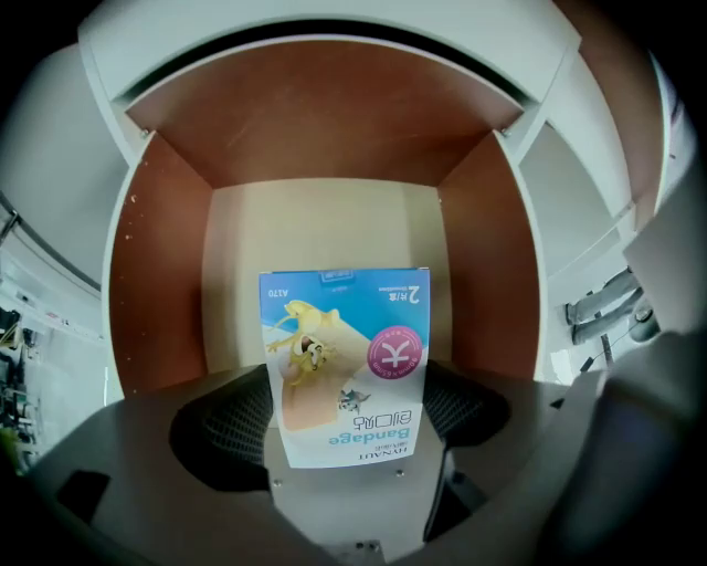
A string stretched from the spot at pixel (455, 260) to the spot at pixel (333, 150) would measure 15.7cm.
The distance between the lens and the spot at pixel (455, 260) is 15.7cm.
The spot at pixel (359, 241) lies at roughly 15.7cm from the camera.
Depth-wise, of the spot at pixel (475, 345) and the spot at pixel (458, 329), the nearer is the spot at pixel (475, 345).
